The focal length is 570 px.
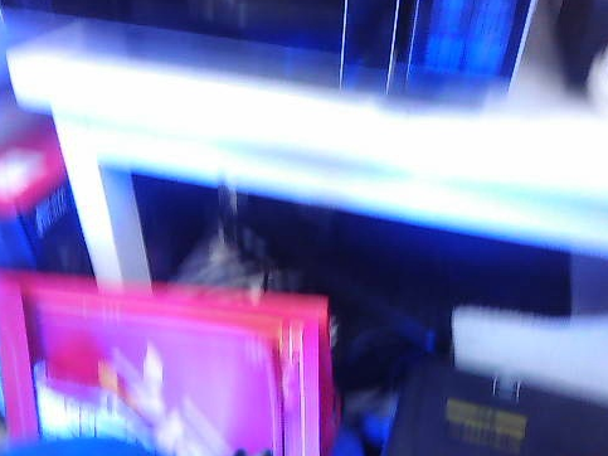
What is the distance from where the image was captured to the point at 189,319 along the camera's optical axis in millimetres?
556

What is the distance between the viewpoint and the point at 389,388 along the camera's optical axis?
0.720 meters

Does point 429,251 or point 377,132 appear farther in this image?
point 429,251

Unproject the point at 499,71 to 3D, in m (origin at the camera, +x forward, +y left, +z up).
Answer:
(0.416, -0.141, 0.113)

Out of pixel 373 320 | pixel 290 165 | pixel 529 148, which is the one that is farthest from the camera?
pixel 373 320

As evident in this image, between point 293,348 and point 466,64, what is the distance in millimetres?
285

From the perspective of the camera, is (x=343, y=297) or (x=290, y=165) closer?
(x=290, y=165)

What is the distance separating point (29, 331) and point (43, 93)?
0.893ft

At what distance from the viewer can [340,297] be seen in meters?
0.772

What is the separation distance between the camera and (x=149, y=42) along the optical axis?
52.9 centimetres

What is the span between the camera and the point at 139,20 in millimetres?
519

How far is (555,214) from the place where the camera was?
45.7cm

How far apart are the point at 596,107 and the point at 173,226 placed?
580 mm

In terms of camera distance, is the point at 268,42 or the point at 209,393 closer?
the point at 268,42

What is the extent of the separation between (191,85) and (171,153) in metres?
0.079

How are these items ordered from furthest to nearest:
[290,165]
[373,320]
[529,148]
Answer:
[373,320] > [290,165] > [529,148]

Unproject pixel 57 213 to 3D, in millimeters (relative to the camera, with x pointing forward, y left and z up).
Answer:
(680, 291, 17)

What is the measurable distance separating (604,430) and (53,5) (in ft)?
2.040

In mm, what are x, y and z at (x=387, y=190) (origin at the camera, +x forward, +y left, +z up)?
(495, -72, 32)

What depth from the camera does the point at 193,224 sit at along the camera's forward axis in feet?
2.999

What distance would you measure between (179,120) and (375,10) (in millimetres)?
199

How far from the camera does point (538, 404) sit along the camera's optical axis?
509mm

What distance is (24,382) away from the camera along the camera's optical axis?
0.658 m
